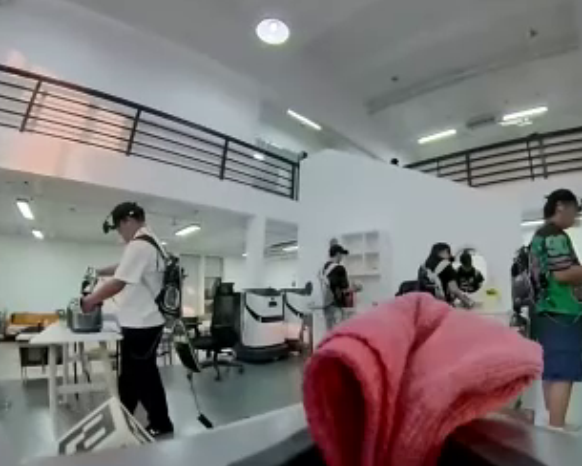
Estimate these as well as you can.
What distance separates the surface at (292, 195) from the camera in feet? Use a full sentence.

Relative to the camera, the surface at (292, 195) sits at a depth of 19ft.

From this vantage point, how far off is the surface at (401, 132) in feet? Use a full sentence.

Along the camera's viewing axis, the surface at (401, 132) is 25ft out.

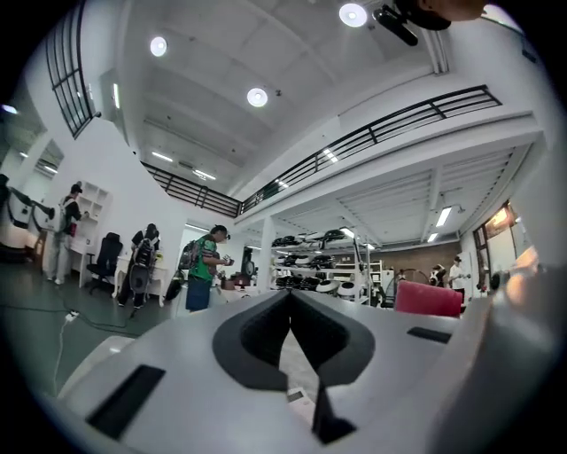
What distance separates the surface at (244, 164) from the camera in feet? Use a full sentence.

Relative to the camera, the surface at (244, 164) sits at a depth of 20ft.

From this vantage point, how far off is the surface at (328, 176) in feet? Use a full sentence.

Along the camera's viewing axis, the surface at (328, 176) is 7ft out.

